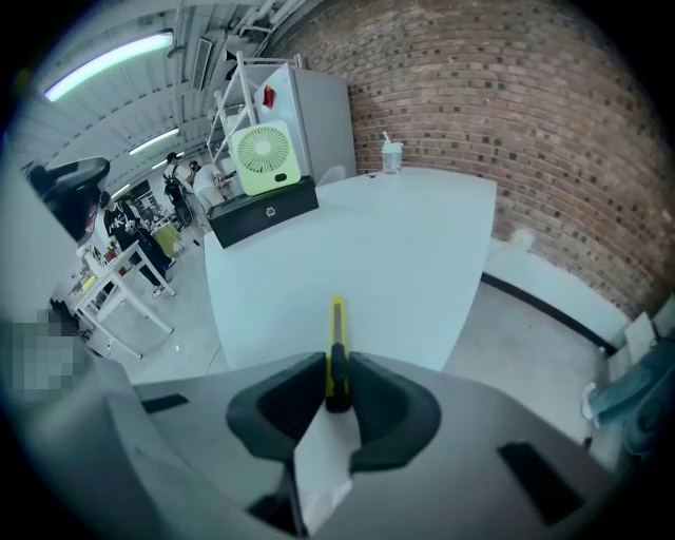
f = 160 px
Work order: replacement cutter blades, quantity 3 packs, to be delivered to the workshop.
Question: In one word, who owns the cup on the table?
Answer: Unknown

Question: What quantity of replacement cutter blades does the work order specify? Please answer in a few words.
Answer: 3 packs

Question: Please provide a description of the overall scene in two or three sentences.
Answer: The photo shows an indoor workspace seen through a wide-angle lens, with a gripper at the bottom edge and a pale table ahead of it. Several objects rest on the table, and a brick wall rises on the right. On the left, people stand in the background beneath long ceiling lights.

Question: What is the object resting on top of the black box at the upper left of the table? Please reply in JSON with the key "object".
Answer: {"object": "fan"}

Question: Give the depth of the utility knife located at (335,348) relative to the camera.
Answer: approx. 109 millimetres

